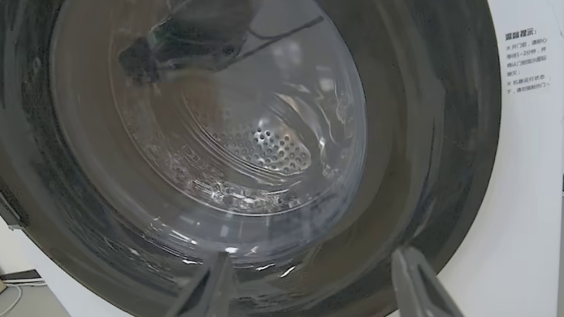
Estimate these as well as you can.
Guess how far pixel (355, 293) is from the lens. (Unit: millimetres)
Roughly 378 millimetres.
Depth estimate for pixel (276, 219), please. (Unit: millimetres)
Its depth is about 420 millimetres.
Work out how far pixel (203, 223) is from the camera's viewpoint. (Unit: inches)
About 17.5 inches from the camera.
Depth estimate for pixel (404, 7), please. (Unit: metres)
About 0.266 metres.
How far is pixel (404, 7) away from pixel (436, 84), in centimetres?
The distance is about 5.7 centimetres.
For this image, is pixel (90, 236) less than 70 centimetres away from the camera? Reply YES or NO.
YES
